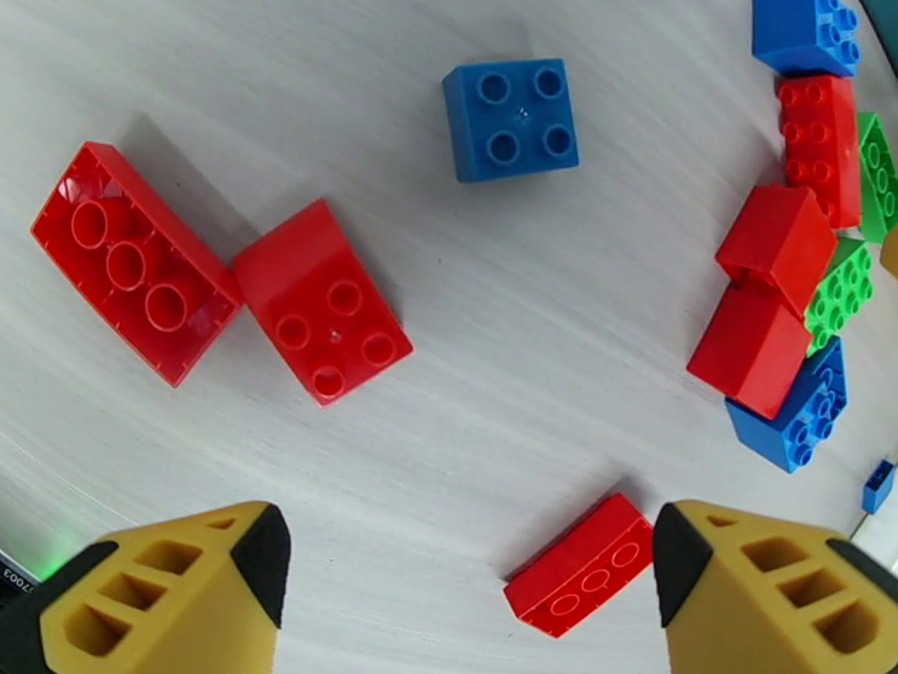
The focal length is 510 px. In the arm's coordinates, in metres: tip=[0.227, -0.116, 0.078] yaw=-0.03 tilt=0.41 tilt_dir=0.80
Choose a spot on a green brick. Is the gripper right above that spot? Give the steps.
Green brick: at (846, 289)
Going straight down, the gripper lands at: (392, 412)
Error right in the picture ≈ 0.210 m
Error up in the picture ≈ 0.037 m
Picture right, in the arm's axes = (cos(yaw), sin(yaw)) = (cos(-0.03), sin(-0.03)) = (1.000, -0.030)
Picture up, in the arm's axes = (-sin(yaw), cos(yaw)) = (0.030, 1.000)
Move = error right × picture right + error up × picture up = 0.210 × (1.000, -0.030) + 0.037 × (0.030, 1.000) = (0.211, 0.031) m
Goal = tip + move = (0.227, -0.116) + (0.211, 0.031) = (0.438, -0.085) m
Distance to move = √(0.211² + 0.031²) = 0.213 m
Lined up (within 0.02 m)? 0.213 ≥ 0.02, so no
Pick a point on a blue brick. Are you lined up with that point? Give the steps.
Blue brick: at (510, 108)
Going straight down, the gripper lands at: (392, 412)
Error right in the picture ≈ 0.029 m
Error up in the picture ≈ 0.091 m
Picture right, in the arm's axes = (cos(yaw), sin(yaw)) = (cos(-0.03), sin(-0.03)) = (1.000, -0.030)
Picture up, in the arm's axes = (-sin(yaw), cos(yaw)) = (0.030, 1.000)
Move = error right × picture right + error up × picture up = 0.029 × (1.000, -0.030) + 0.091 × (0.030, 1.000) = (0.032, 0.090) m
Goal = tip + move = (0.227, -0.116) + (0.032, 0.090) = (0.259, -0.026) m
Distance to move = √(0.032² + 0.090²) = 0.096 m
Lined up (within 0.02 m)? 0.096 ≥ 0.02, so no
